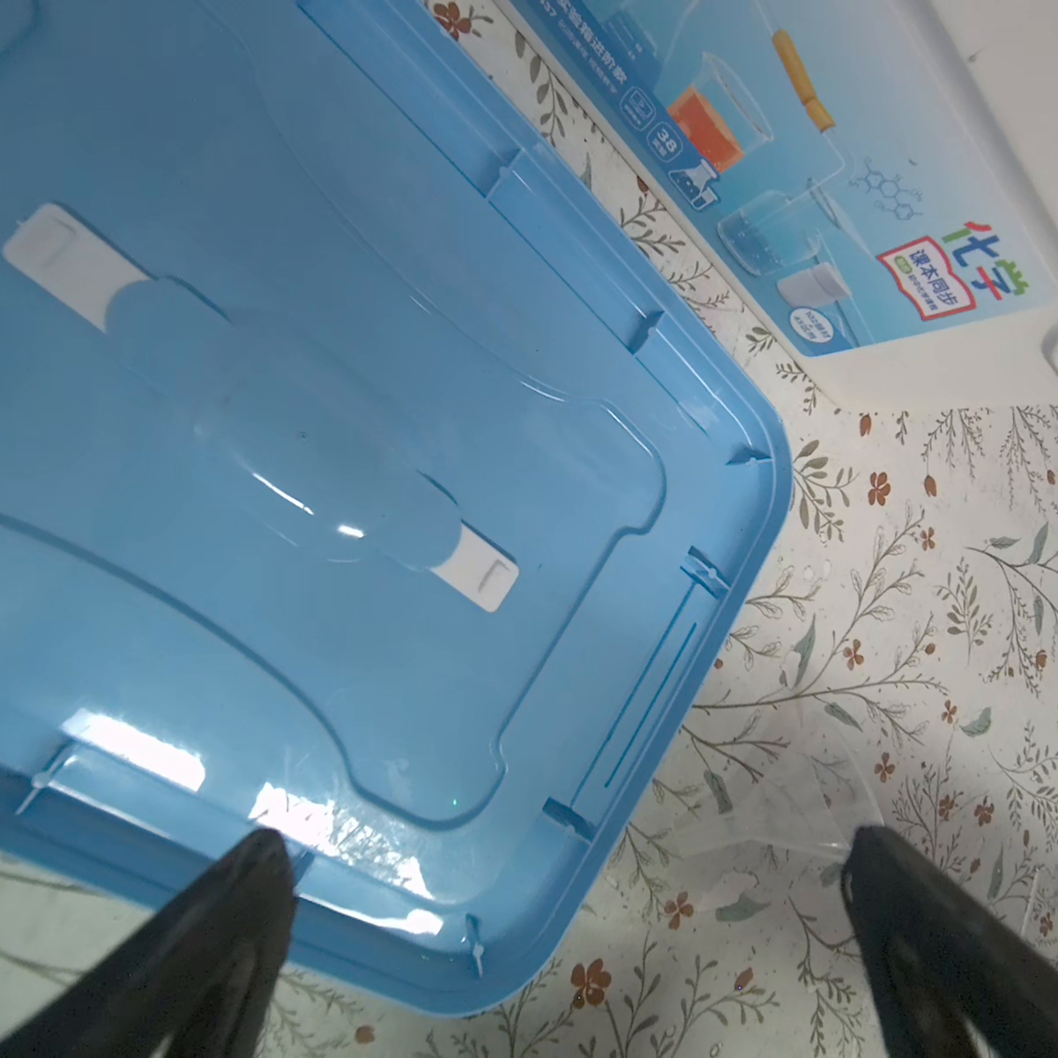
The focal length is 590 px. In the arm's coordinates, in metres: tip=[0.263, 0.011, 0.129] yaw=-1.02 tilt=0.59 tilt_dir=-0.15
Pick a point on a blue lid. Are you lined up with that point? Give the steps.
Blue lid: pixel (289, 475)
Going straight down, the gripper lands at: (433, 672)
Offset right in the image ≈ -0.043 m
Offset up in the image ≈ 0.063 m
Image right, in the arm's axes = (cos(yaw), sin(yaw)) = (cos(-1.02), sin(-1.02)) = (0.523, -0.852)
Image up, in the arm's axes = (-sin(yaw), cos(yaw)) = (0.852, 0.523)
Move = offset right × image right + offset up × image up = -0.043 × (0.523, -0.852) + 0.063 × (0.852, 0.523) = (0.031, 0.070) m
New position = tip + move = (0.263, 0.011) + (0.031, 0.070) = (0.294, 0.081) m
Length of the move = √(0.031² + 0.070²) = 0.077 m
Lined up (within 0.02 m)? 0.077 ≥ 0.02, so no
